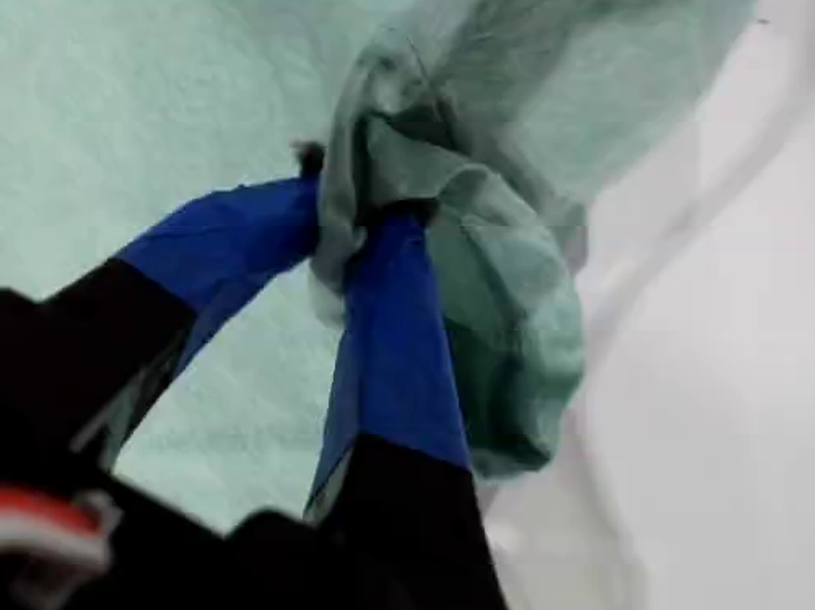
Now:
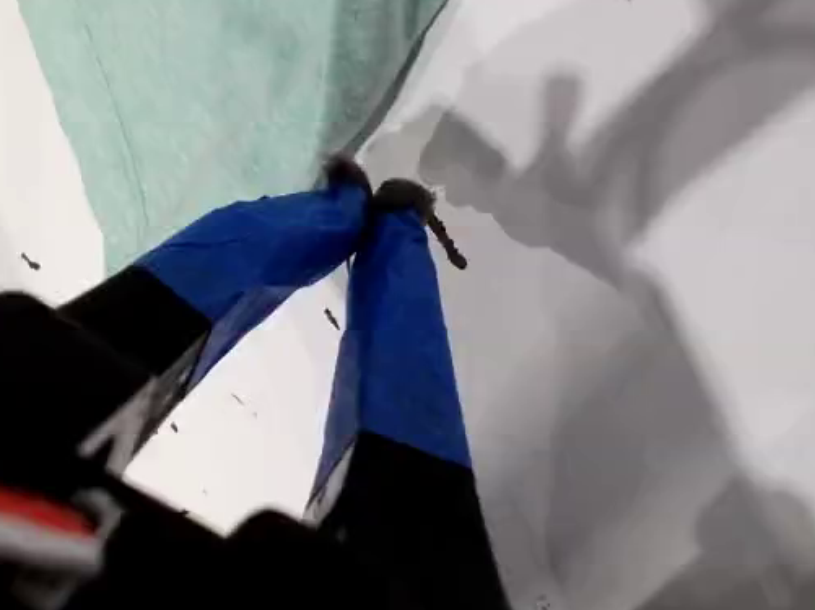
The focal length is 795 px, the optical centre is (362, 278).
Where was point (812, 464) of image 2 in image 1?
out of view
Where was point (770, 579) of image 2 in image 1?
out of view
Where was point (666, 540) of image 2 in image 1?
out of view
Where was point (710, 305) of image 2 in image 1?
out of view
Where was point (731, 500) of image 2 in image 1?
out of view
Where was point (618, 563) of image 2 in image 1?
out of view
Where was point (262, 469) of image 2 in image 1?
out of view
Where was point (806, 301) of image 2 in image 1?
out of view
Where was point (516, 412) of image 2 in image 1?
out of view
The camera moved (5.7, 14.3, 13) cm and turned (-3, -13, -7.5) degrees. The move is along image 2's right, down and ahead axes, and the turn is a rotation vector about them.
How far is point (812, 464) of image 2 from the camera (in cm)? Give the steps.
Match in image 1: out of view, so can't triangulate
Estimated depth ≈ 13.7 cm
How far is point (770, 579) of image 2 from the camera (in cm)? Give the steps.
Match in image 1: out of view, so can't triangulate
Estimated depth ≈ 14.5 cm
